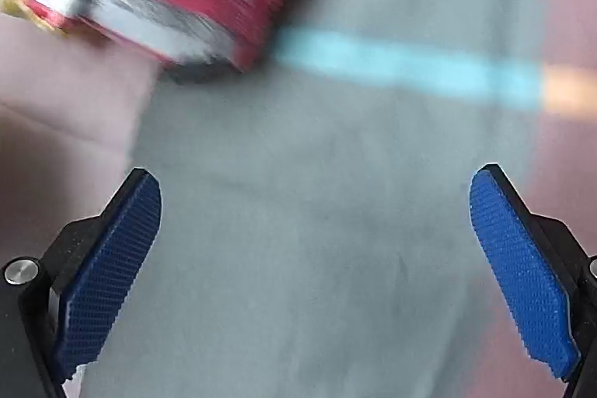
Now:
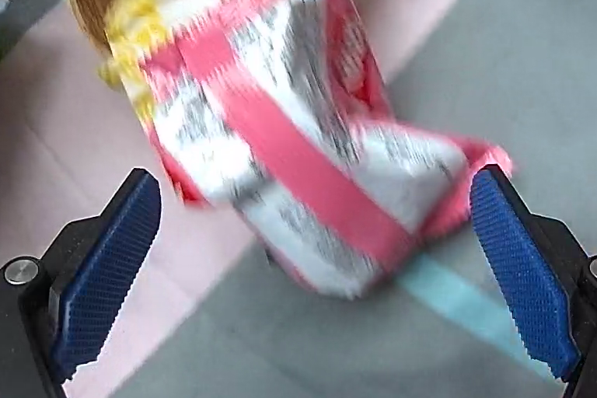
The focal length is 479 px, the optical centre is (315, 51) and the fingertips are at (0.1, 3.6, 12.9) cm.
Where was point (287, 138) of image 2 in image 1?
out of view
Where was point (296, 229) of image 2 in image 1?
[129, 10]
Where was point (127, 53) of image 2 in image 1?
out of view
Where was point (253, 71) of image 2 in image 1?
out of view
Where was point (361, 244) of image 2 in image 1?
[187, 6]
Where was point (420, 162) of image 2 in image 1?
out of view
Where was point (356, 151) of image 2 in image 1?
out of view
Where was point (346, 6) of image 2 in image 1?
out of view
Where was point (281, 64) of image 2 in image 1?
out of view
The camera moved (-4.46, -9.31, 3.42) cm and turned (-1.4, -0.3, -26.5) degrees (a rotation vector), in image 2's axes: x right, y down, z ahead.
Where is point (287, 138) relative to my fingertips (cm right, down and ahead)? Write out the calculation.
Match in image 1: out of view, so can't triangulate
Estimated depth ≈ 11.7 cm
Right of the camera = (x − centre x) × depth ÷ focal length = (287 − 315) × 11.7 ÷ 479 = -0.7 cm
Down from the camera = (y − centre y) × depth ÷ focal length = (138 − 51) × 11.7 ÷ 479 = 2.1 cm
From the fingertips = (right, down, depth) − fingertips = (-0.7, 2.1, 11.7) − (0.1, 3.6, 12.9) = (-0.8, -1.5, -1.2) cm
Between the fingers? maybe
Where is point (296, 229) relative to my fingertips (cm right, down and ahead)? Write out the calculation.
Match in image 1: (129, 10)
Lens distortion: small
With the camera's turn undone = (129, 10) rotated by (1.4, 0.3, 26.5) degrees = (172, -80)
Disparity in y = -80 − 229 = -309 px
Pixels from centre = -80 − 51 = -131 px
Depth = (focal length × move down − pixels from centre × move ahead) ÷ disparity = (479 × (-9.31) − (-131) × 3.42) ÷ (-309) = (-4459.49 − (-448.02)) ÷ (-309) = -4011.47 ÷ (-309) = 13.0 cm
Right of the camera ≈ -0.5 cm
Down from the camera ≈ 5.1 cm
From the fingertips = (right, down, depth) − fingertips = (-0.5, 5.1, 13.0) − (0.1, 3.6, 12.9) = (-0.6, 1.5, 0.1) cm
Between the fingers? maybe
